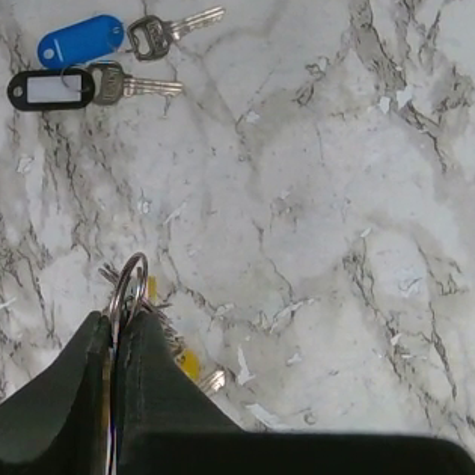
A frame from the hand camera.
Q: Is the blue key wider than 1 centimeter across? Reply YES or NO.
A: YES
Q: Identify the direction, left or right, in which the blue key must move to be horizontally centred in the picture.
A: right
